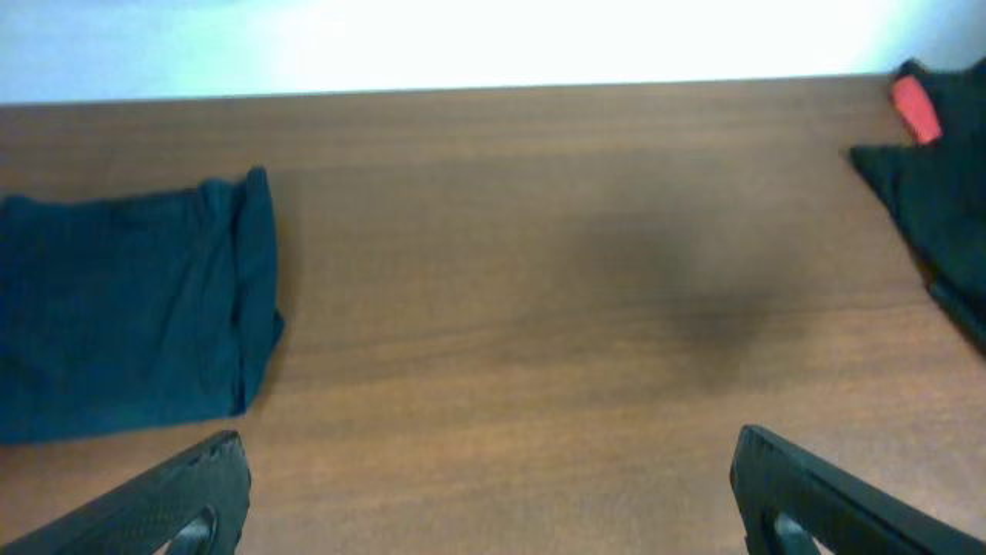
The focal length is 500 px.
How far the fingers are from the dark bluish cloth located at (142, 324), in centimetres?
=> About 41.5 centimetres.
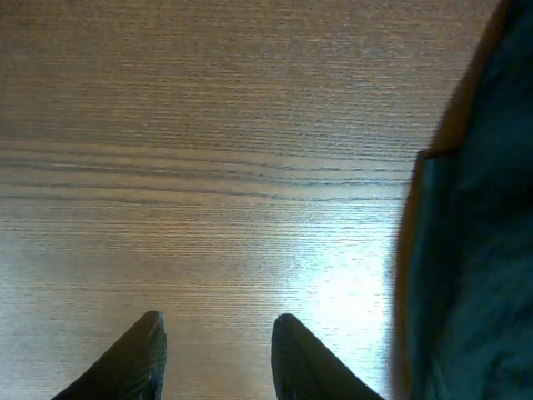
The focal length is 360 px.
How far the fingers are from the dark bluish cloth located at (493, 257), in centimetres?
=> About 19.0 centimetres.
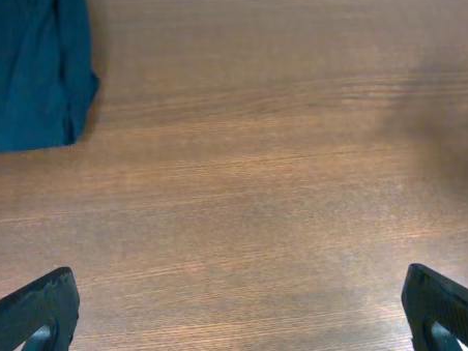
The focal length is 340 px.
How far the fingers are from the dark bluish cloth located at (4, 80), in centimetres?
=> About 39.1 centimetres.
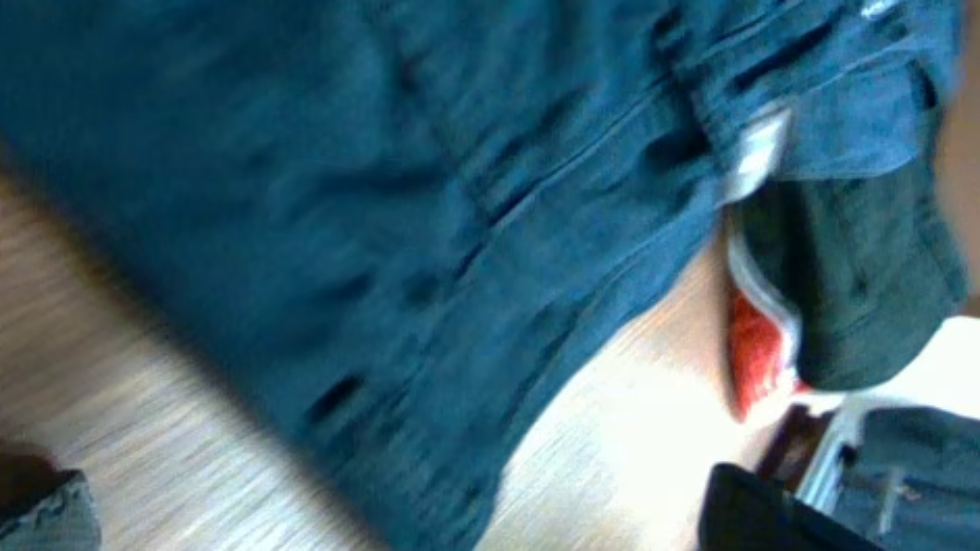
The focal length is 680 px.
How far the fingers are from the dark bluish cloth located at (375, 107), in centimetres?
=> About 7.0 centimetres.
